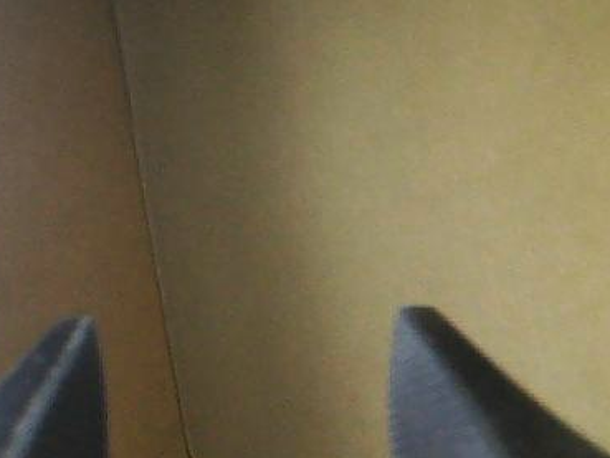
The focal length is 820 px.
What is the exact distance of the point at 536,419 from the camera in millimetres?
90

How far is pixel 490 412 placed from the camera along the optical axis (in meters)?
0.09

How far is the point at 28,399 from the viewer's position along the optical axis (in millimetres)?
91

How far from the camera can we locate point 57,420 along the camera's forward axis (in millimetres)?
92

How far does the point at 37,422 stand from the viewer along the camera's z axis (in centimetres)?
8.7
